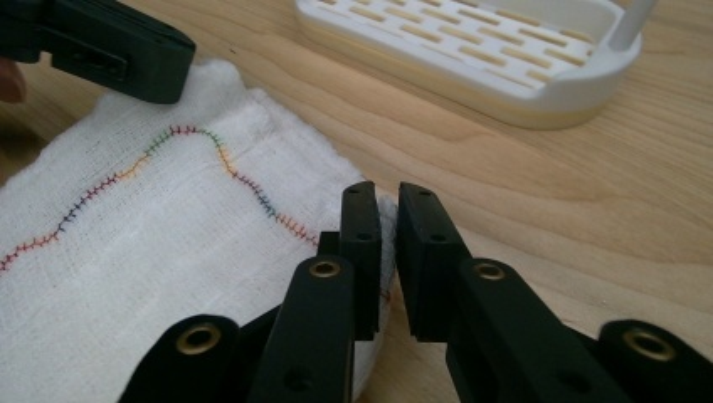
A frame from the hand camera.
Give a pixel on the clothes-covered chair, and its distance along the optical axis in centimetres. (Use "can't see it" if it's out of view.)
can't see it

Given 6 cm, is the spot at [44, 219] nearer the camera than that?
no

How far does the camera sit from the cloth at [153, 227]? (Use "can't see it" if it's out of view.)
That's 11.6 cm.

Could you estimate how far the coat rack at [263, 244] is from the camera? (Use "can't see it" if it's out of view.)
can't see it

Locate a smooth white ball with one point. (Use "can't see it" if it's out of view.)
can't see it

